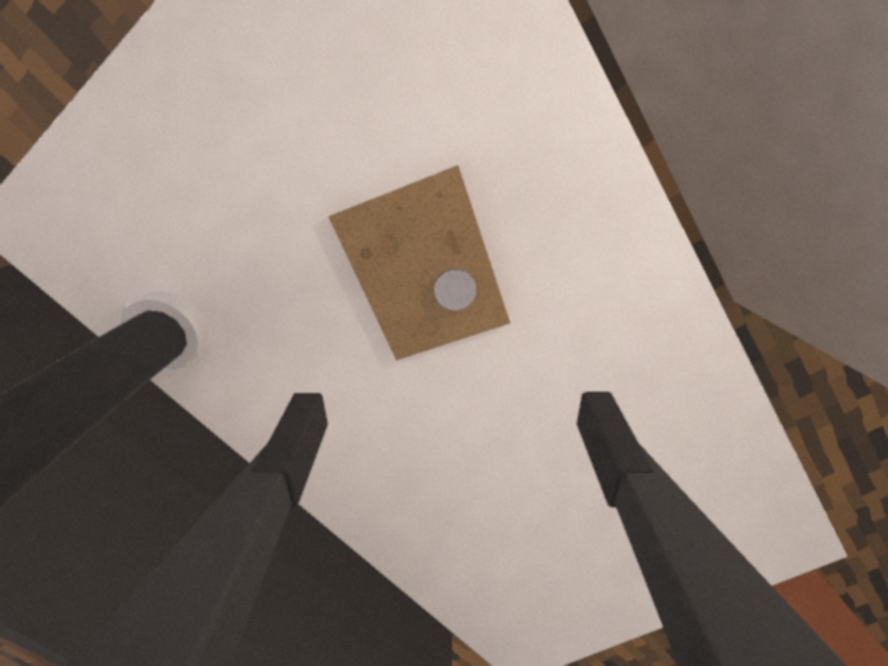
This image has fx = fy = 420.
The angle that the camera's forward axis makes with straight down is 25 degrees.
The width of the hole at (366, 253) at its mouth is 0.5 inches.
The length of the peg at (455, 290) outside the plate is 0.4 inches.
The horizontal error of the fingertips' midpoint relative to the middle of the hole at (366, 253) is 3.6 inches.
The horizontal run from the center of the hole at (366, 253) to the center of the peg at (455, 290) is 3.9 inches.
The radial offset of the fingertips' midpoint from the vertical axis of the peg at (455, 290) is 2.6 inches.
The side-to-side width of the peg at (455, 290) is 1.7 inches.
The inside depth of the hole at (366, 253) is 0.2 inches.
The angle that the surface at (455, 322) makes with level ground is 0 degrees.
